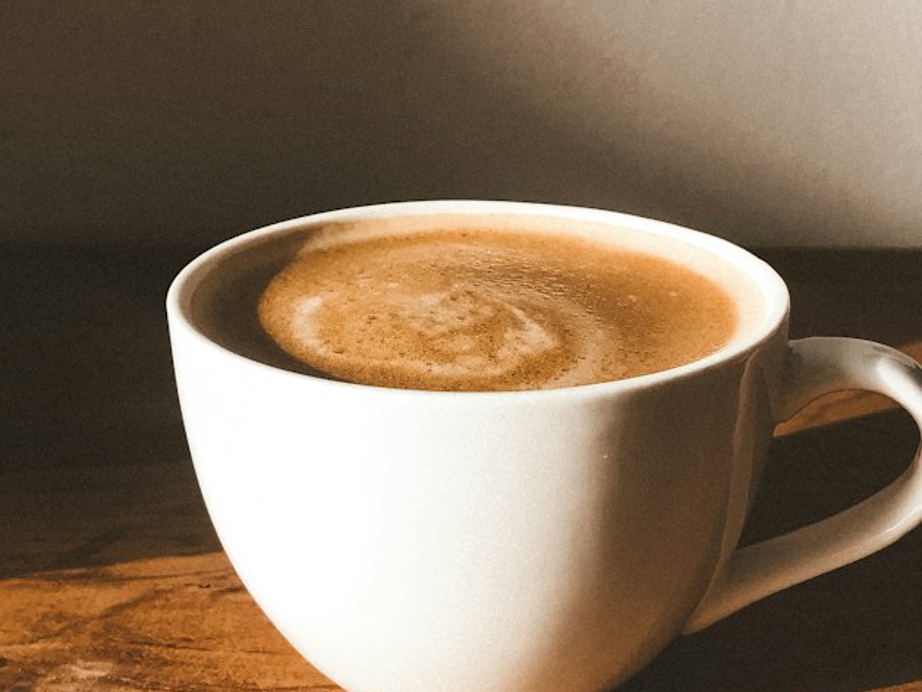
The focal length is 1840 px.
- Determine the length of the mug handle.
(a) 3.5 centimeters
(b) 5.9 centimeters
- b
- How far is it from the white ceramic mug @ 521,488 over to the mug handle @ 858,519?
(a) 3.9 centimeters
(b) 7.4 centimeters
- b
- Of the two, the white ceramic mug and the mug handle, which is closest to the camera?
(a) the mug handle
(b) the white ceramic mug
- b
